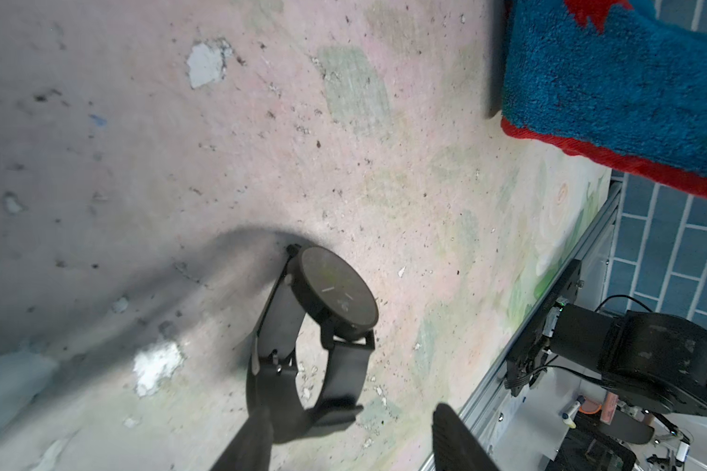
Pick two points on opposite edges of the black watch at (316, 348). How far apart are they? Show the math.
Physical span ≈ 4.4 cm
Edge pixels: (254, 336), (368, 358)
Apparent span = √((368 − 254)² + (358 − 336)²) = 116 px
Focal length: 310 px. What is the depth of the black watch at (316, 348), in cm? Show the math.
Distance from the camera = focal length × physical span ÷ apparent span = 310 × 4.4 ÷ 116 = 11.8 cm
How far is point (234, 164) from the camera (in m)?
0.110
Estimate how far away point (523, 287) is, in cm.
33.5
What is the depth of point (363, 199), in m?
0.154
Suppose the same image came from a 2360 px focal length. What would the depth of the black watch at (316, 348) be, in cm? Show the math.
Distance from the camera = focal length × physical span ÷ apparent span = 2360 × 4.4 ÷ 116 = 89.5 cm
